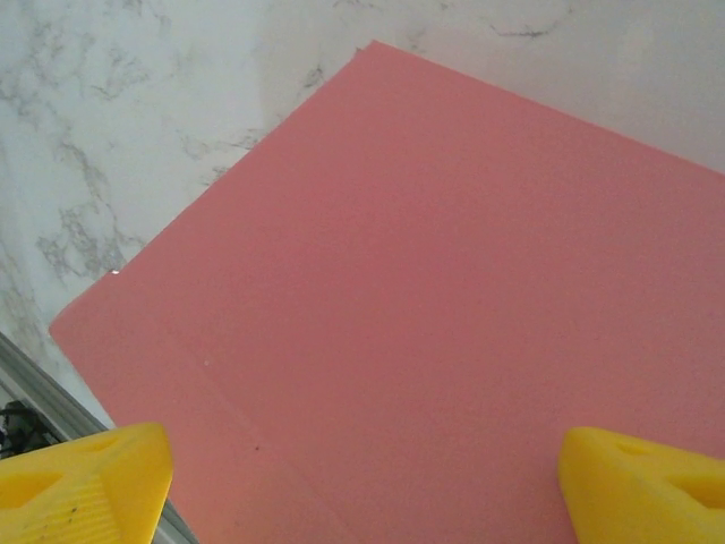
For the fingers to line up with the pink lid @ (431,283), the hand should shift 1.8 cm right.
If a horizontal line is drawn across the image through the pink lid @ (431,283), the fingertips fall below it.
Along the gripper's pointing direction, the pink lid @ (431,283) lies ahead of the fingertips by 4.4 cm.
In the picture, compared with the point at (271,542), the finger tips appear higher.
